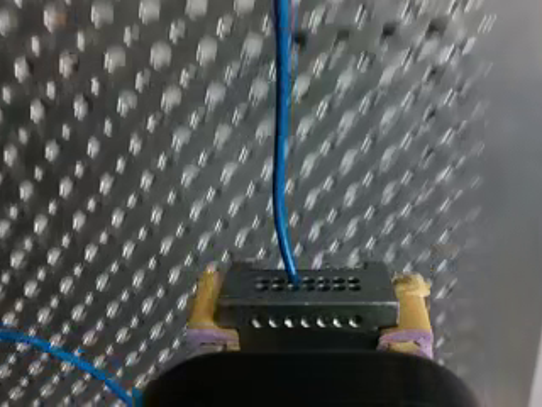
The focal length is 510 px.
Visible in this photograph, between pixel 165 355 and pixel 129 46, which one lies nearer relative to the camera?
pixel 129 46

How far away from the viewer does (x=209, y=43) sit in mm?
222

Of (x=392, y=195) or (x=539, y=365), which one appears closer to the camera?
(x=392, y=195)

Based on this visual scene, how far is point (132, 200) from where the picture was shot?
25.9cm

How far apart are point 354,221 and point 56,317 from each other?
17.4 cm

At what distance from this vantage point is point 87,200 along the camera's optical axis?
258mm

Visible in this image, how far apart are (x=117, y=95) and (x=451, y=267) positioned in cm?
19.1

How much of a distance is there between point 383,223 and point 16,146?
0.592 ft

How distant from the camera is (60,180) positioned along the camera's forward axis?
254mm

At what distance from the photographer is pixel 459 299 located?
286mm

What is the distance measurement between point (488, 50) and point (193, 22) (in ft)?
0.418

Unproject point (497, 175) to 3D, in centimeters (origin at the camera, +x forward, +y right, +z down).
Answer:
(24.9, 11.3, -1.4)

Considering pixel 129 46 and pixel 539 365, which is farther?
pixel 539 365

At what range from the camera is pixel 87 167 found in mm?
250

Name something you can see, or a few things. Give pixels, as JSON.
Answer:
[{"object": "black connector", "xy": [305, 297]}]

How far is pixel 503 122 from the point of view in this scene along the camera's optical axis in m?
0.236

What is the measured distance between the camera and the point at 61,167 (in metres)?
0.250

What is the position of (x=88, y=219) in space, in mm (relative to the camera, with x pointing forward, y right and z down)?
(264, -91, 8)
